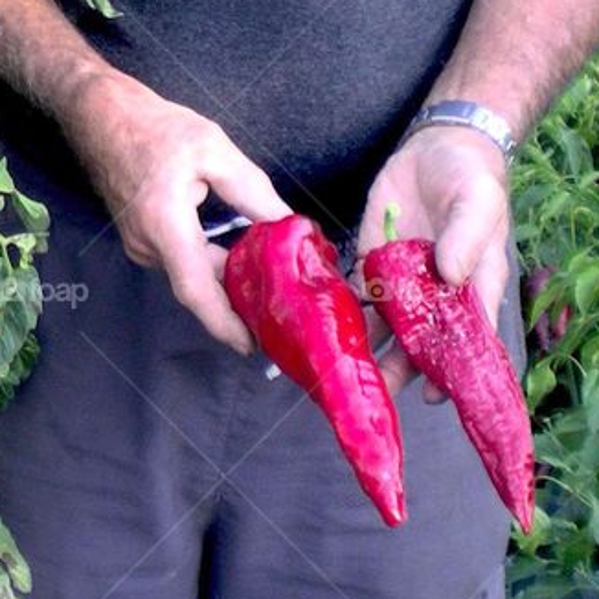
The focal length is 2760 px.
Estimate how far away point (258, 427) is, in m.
1.48
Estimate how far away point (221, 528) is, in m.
1.52
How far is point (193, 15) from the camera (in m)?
1.44
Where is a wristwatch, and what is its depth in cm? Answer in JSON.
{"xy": [467, 122], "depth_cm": 141.7}
